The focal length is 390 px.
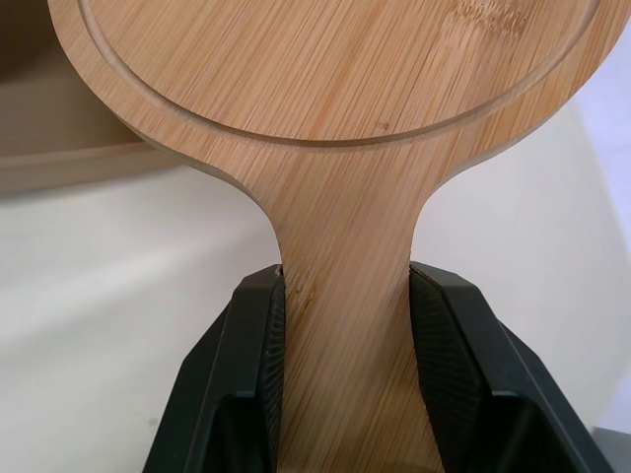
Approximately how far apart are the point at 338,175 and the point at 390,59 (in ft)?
0.12

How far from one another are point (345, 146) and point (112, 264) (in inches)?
5.66

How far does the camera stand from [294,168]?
101 mm

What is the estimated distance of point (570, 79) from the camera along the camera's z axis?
10.3 centimetres

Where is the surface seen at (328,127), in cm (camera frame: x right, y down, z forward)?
(0.4, -3.0, 10.3)

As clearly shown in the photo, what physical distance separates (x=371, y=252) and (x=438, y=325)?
0.03 metres

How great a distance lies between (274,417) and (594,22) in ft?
0.43

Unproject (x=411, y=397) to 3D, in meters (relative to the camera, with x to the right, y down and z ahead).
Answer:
(0.021, 0.035, 0.086)

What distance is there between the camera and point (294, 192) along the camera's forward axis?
10.0cm

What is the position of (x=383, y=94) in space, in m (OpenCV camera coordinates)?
(0.018, -0.039, 0.104)

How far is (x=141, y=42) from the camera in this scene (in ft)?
0.37

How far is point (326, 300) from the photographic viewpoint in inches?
3.57

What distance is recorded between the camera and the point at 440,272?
0.294 feet

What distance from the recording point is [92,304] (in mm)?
183

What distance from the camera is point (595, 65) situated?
104 mm

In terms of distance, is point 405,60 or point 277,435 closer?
point 277,435

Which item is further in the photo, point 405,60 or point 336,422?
point 405,60

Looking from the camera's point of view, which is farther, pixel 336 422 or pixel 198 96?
pixel 198 96

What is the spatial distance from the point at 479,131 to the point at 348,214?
4.1cm

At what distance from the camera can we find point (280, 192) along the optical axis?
0.10m

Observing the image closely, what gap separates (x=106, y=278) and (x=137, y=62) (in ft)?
0.38
